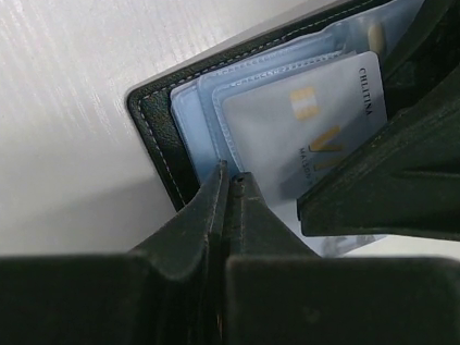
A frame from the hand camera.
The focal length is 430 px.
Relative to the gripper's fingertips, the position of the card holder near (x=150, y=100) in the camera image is higher.
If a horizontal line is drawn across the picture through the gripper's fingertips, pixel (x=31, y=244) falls below it.
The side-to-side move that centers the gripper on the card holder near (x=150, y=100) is 1.1 in left.
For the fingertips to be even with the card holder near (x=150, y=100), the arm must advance 0.5 in.
